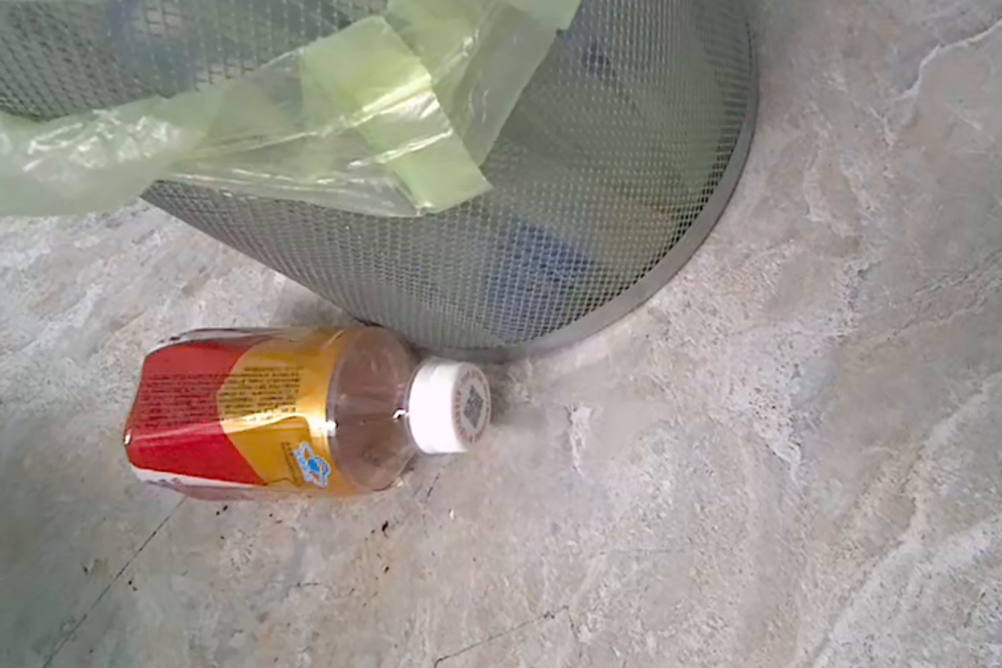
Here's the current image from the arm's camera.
A straight line from the red-orange labelled bottle at (297, 415) to the bin at (615, 157) would be 13.9 cm long.
Measured end to end, the red-orange labelled bottle is approximately 13.5 cm.
